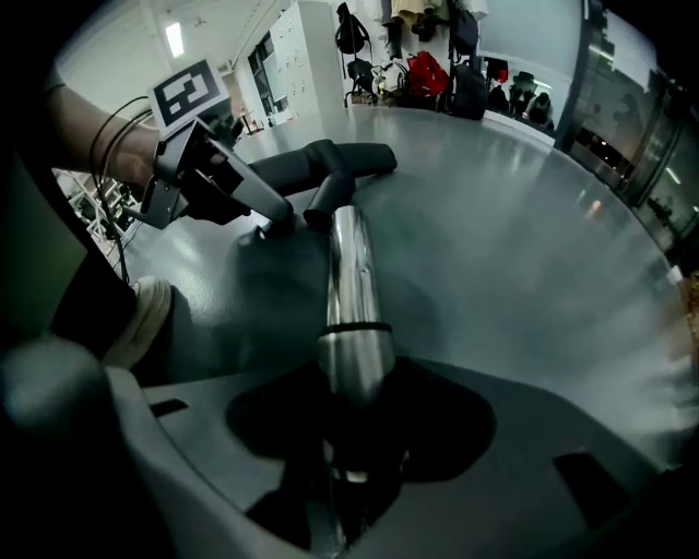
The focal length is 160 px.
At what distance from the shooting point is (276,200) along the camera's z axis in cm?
15.9

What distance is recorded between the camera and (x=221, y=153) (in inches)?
3.84

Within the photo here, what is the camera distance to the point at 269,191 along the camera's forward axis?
150mm
